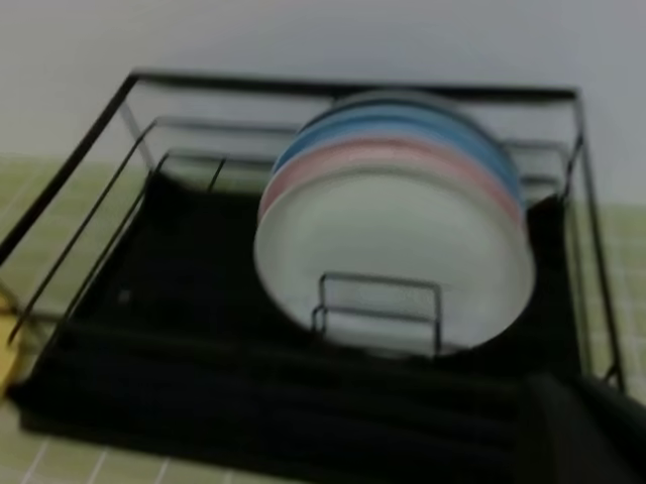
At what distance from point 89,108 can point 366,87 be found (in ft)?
0.989

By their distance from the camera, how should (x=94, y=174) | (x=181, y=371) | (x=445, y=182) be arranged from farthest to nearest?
(x=94, y=174) → (x=181, y=371) → (x=445, y=182)

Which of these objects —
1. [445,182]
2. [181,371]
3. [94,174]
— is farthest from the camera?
[94,174]

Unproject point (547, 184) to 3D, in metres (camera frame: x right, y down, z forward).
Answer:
(0.224, -0.072, 0.590)

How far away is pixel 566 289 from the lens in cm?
51.7

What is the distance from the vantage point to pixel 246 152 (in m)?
0.664

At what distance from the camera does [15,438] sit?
0.504m

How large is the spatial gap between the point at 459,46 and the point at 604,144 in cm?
17.2

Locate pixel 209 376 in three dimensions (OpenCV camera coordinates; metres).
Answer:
(-0.084, 0.096, 0.505)

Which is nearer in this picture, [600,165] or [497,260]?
[497,260]

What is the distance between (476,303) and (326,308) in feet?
0.355

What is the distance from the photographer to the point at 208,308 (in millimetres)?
559

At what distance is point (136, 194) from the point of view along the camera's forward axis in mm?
693

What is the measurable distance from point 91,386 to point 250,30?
33.1cm

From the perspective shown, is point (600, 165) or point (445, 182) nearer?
point (445, 182)

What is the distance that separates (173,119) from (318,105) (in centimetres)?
15.9

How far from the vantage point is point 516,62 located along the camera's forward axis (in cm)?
50.7

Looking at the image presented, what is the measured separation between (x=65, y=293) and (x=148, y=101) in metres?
0.210

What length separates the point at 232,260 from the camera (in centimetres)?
59.2

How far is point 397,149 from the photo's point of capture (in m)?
0.373

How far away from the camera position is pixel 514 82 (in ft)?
1.721

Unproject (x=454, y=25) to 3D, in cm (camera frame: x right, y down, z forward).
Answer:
(11.3, -18.6, 49.0)

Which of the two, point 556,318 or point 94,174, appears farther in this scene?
point 94,174
